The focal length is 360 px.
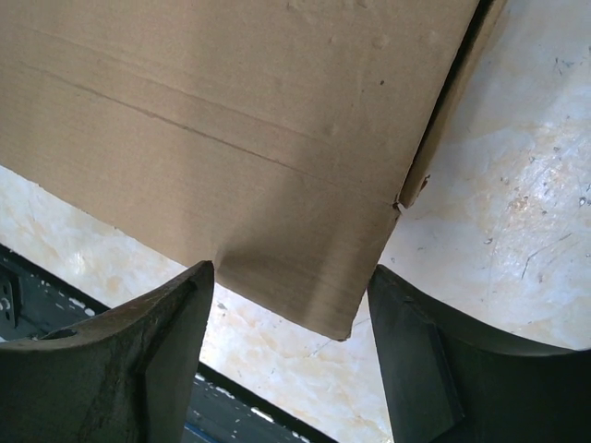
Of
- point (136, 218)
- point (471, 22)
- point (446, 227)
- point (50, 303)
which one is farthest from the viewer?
point (50, 303)

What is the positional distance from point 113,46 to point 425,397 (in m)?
0.171

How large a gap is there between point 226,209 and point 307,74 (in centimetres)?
6.0

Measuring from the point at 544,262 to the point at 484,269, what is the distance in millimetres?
27

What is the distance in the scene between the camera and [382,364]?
123 millimetres

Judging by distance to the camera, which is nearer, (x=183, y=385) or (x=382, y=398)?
(x=183, y=385)

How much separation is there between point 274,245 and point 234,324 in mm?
152

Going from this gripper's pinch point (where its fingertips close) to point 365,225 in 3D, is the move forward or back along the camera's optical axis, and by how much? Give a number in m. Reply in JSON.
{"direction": "back", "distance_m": 0.022}

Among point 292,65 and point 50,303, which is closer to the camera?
point 292,65

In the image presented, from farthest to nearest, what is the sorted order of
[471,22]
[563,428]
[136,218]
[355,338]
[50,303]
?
[50,303] → [355,338] → [136,218] → [471,22] → [563,428]

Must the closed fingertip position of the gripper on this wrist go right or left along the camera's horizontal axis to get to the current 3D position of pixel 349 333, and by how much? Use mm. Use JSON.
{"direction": "right", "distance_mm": 25}

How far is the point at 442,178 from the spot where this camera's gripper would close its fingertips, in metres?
0.096

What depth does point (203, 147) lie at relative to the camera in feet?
0.472

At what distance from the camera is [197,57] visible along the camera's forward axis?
13.6cm

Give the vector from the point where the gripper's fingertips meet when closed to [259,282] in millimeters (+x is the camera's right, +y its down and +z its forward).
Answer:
(-11, 4, -2)

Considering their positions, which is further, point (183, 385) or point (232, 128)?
point (232, 128)

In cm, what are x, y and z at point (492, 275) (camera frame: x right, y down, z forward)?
(10.3, 2.7, 18.8)

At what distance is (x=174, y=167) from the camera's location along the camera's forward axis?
0.495 feet

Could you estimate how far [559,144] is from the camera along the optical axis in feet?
0.522

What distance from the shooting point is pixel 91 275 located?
324 mm

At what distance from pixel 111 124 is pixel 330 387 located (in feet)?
0.703

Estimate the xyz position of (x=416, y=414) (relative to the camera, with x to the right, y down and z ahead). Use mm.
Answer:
(30, 48, 90)

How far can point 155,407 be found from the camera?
0.087m

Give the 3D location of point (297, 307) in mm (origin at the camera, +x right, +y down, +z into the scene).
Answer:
(1, 33, 143)

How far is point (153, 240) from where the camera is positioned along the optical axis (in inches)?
6.40

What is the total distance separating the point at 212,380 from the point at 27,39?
263 mm

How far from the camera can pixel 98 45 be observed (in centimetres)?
15.3
